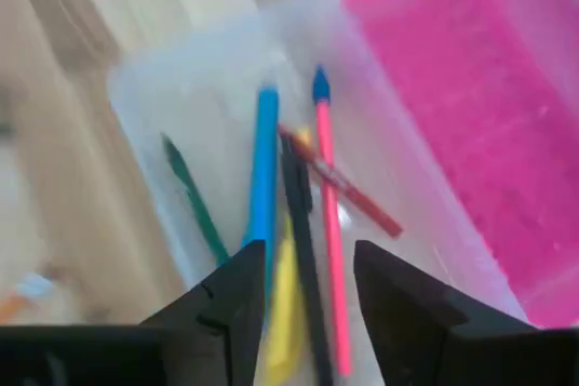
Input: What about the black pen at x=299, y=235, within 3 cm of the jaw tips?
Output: No
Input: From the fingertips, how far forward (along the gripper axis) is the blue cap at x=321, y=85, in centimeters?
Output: 11.9 cm
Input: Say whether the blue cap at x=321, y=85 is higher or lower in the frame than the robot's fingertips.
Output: Higher
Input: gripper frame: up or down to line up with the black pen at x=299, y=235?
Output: Down
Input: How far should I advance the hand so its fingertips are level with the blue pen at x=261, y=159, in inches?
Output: 3.7 in
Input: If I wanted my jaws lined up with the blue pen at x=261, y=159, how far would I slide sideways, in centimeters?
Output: Left 1.9 cm
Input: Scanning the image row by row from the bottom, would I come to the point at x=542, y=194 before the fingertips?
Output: No
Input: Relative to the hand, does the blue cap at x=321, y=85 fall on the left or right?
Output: Right
